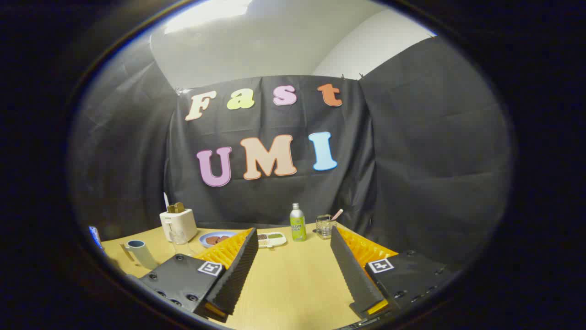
Estimate how far from the lens the spot at pixel <244, 150> is. Give it in cm. No need to be exact. Leave out the unit.
=> 105
What's the camera depth reading for the spot at pixel <216, 261>? Give it in cm. No need to be exact. Leave out the unit.
=> 8
Please report the distance between the lens and the spot at pixel <203, 95>. Give it in cm. No need to be exact. Leave out the unit.
=> 115
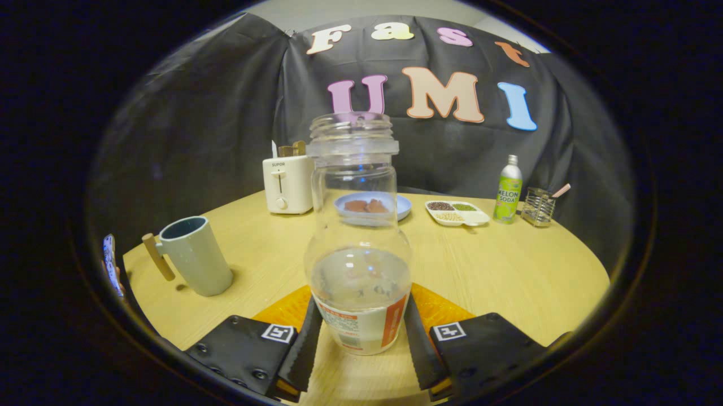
Estimate how far from the lens the spot at pixel <482, 144> is. Give it in cm. No need to be exact. Leave out the unit.
=> 66
What's the camera depth reading for the spot at pixel <268, 252>? Give it in cm. No need to be exact. Leave out the unit.
=> 31
Please report the distance between the lens and the spot at pixel <393, 213>. Give it in cm. No need to be exact. Leave out the unit.
=> 9
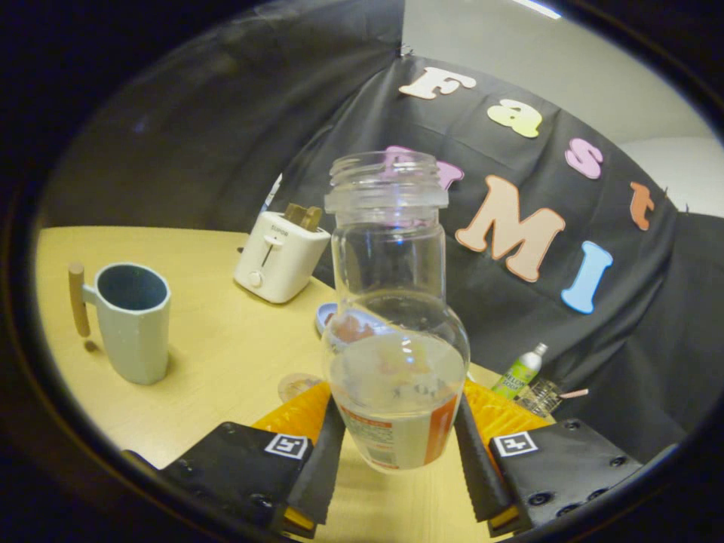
Estimate how far from the lens the spot at pixel <612, 322> is. Give it in cm. No need to be exact. Leave out the unit.
=> 58
What's the camera depth reading for the spot at pixel <482, 207>? Give it in cm. No need to be exact. Leave out the unit.
=> 81
Please report the distance between the lens and the spot at pixel <535, 346>. Give it in cm. No need to be exact. Leave out the unit.
=> 70
